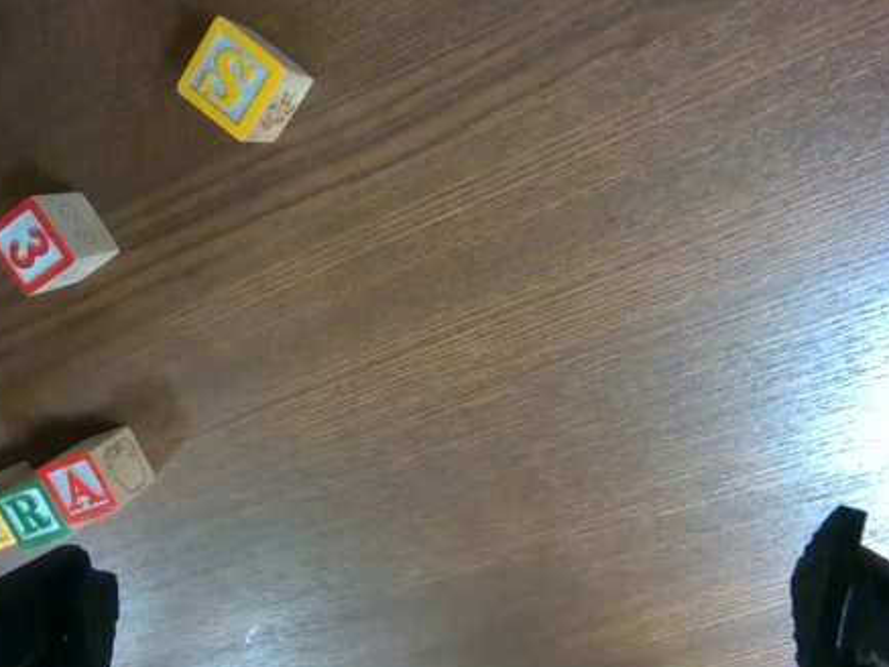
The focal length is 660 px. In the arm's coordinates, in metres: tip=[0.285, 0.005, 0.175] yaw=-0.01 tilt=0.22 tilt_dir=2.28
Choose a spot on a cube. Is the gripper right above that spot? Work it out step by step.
Cube: pixel (51, 243)
Going straight down, the gripper lands at: (487, 316)
Gap right in the picture ≈ -0.169 m
Gap up in the picture ≈ 0.030 m
Picture right, in the arm's axes = (cos(yaw), sin(yaw)) = (cos(-0.01), sin(-0.01)) = (1.000, -0.010)
Picture up, in the arm's axes = (-sin(yaw), cos(yaw)) = (0.010, 1.000)
Move = gap right × picture right + gap up × picture up = -0.169 × (1.000, -0.010) + 0.030 × (0.010, 1.000) = (-0.169, 0.032) m
Target = tip + move = (0.285, 0.005) + (-0.169, 0.032) = (0.116, 0.037) m
Distance to move = √((-0.169)² + 0.032²) = 0.172 m
Lined up (within 0.02 m)? 0.172 ≥ 0.02, so no
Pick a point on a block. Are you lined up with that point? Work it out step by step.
Block: pixel (243, 84)
Going straight down, the gripper lands at: (487, 316)
Gap right in the picture ≈ -0.086 m
Gap up in the picture ≈ 0.086 m
Picture right, in the arm's axes = (cos(yaw), sin(yaw)) = (cos(-0.01), sin(-0.01)) = (1.000, -0.010)
Picture up, in the arm's axes = (-sin(yaw), cos(yaw)) = (0.010, 1.000)
Move = gap right × picture right + gap up × picture up = -0.086 × (1.000, -0.010) + 0.086 × (0.010, 1.000) = (-0.085, 0.087) m
Target = tip + move = (0.285, 0.005) + (-0.085, 0.087) = (0.200, 0.092) m
Distance to move = √((-0.085)² + 0.087²) = 0.122 m
Lined up (within 0.02 m)? 0.122 ≥ 0.02, so no
